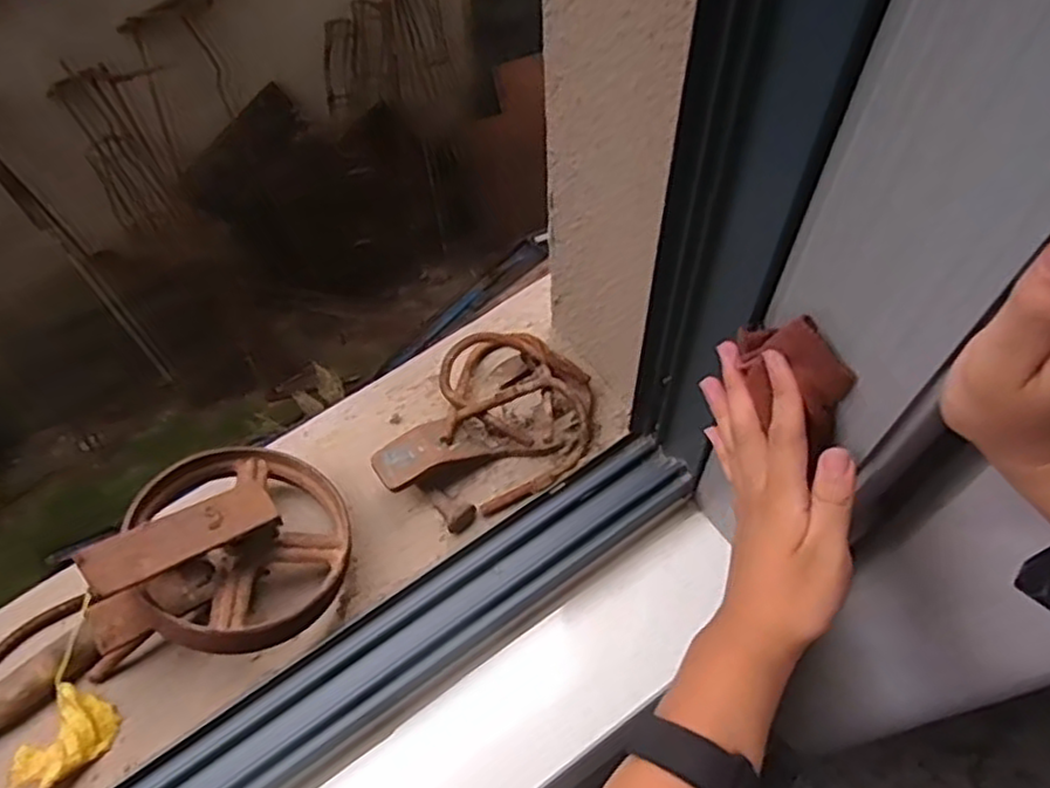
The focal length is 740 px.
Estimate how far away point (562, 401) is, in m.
0.664
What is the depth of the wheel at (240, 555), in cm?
61.5
